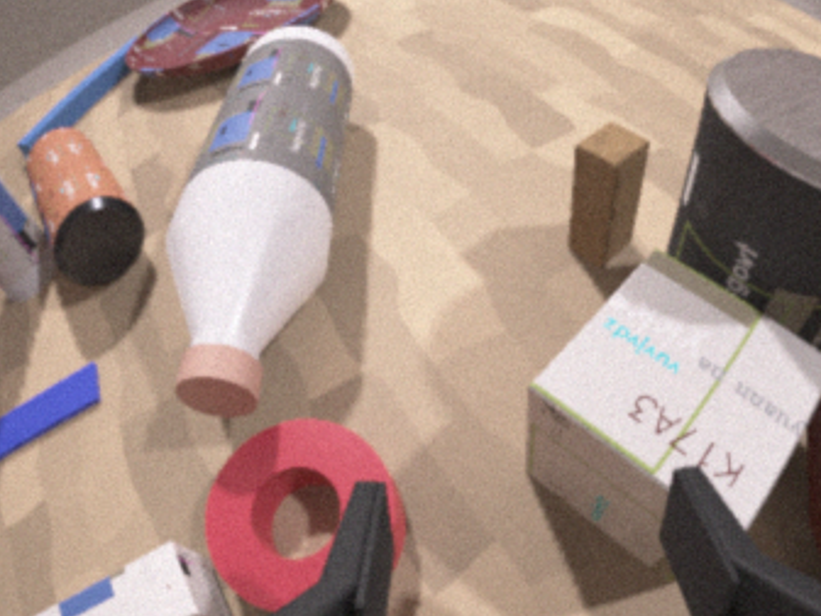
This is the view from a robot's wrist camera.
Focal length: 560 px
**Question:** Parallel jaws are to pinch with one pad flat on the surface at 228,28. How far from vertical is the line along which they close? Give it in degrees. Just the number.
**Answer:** 2

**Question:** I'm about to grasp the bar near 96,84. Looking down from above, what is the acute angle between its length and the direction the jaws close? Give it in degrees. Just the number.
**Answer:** 69

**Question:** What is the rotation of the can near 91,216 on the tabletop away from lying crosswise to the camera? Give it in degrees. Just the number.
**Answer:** 49

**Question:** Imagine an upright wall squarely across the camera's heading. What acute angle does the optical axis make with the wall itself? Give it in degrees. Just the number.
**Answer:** 38

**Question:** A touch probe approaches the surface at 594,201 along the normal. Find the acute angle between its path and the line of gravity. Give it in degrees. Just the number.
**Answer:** 90

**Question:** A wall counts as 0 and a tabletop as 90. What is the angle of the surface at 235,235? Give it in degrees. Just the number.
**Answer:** 57

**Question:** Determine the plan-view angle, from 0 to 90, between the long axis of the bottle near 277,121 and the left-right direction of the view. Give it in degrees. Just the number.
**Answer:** 90

